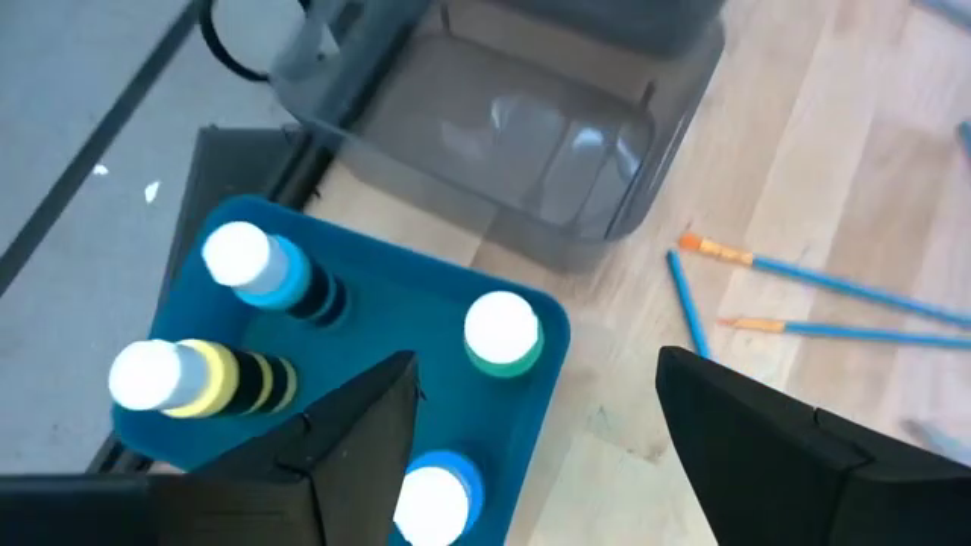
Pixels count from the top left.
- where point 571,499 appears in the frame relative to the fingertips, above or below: below
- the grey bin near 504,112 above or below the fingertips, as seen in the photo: above
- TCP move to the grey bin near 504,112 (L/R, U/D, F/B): 0.1 inches to the left, then 1.9 inches up, then 9.4 inches forward
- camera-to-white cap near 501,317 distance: 7.2 inches
